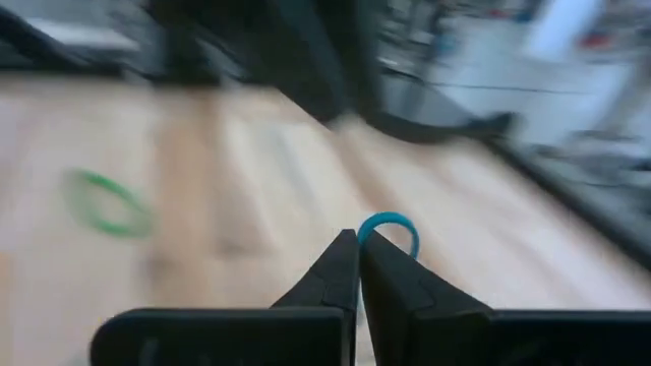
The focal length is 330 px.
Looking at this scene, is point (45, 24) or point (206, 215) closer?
point (206, 215)

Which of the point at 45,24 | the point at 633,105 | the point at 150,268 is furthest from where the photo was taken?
the point at 633,105

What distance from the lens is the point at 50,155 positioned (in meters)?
0.267

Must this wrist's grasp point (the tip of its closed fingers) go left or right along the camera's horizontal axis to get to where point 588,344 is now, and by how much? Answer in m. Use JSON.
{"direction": "right", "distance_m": 0.019}

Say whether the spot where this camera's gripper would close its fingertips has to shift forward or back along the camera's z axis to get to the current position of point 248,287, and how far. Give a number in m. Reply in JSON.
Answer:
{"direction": "forward", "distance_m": 0.098}

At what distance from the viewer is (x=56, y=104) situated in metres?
0.328

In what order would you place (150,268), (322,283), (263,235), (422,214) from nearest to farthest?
1. (322,283)
2. (150,268)
3. (263,235)
4. (422,214)

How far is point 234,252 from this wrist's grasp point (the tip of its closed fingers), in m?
0.141

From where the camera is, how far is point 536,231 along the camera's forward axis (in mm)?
312

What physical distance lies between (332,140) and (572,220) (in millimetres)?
264

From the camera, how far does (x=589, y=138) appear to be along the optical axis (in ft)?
9.035

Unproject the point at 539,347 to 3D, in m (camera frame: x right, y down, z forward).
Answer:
(0.024, 0.018, 0.037)

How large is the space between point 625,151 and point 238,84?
3.228 m

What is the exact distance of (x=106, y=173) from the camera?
0.866 feet

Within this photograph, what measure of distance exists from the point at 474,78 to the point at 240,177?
3882 millimetres

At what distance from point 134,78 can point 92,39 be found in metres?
0.093

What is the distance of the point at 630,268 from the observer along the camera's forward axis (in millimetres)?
294

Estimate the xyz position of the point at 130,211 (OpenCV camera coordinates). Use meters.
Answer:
(-0.140, 0.020, 0.237)

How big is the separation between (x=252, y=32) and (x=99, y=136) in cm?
26.6

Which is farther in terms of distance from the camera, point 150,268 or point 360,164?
point 360,164

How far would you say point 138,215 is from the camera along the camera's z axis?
0.774ft

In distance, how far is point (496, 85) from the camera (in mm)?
3498

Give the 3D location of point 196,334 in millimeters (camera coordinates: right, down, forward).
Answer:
(-14, 17, 37)

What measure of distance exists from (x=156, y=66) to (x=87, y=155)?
0.171m

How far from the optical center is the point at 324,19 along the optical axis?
4.16 inches

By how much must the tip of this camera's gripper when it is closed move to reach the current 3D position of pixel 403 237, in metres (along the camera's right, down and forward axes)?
(0.053, 0.025, 0.164)

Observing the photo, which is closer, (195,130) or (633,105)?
(195,130)
